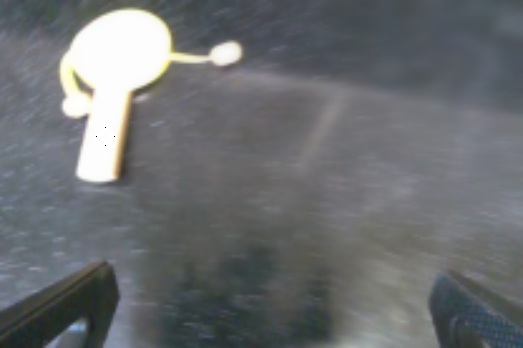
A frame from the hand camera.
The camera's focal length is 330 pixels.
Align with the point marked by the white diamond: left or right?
Confirmed: left.
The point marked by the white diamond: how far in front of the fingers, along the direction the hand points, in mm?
Looks like 75 millimeters.
